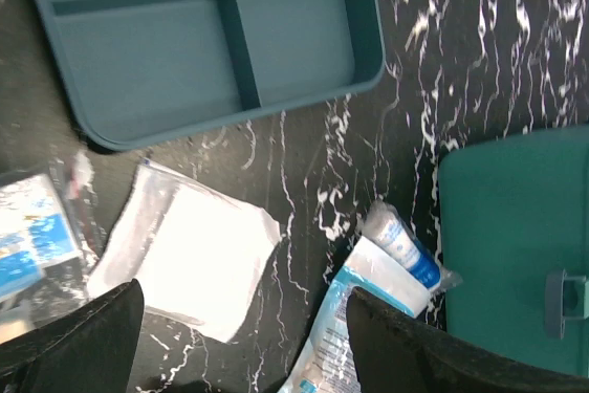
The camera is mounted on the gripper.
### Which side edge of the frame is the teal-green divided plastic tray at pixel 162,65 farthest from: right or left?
right

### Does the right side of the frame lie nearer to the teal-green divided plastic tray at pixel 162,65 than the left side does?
no

